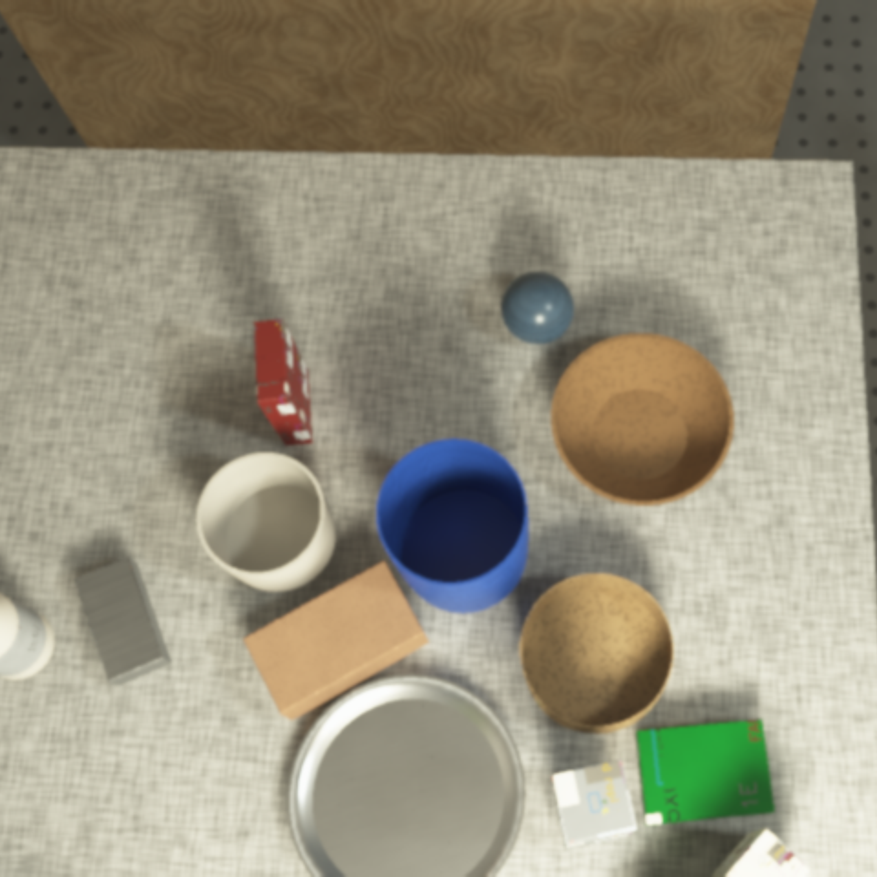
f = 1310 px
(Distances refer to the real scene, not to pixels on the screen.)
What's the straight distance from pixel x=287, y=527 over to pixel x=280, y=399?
roughly 0.11 m
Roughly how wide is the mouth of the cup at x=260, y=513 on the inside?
roughly 0.08 m
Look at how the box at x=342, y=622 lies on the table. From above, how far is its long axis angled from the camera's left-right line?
roughly 28 deg
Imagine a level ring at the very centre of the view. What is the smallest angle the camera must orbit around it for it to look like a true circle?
roughly 19 deg
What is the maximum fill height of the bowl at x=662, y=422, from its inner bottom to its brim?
roughly 0.04 m
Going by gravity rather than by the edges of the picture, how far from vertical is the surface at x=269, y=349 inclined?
roughly 90 deg
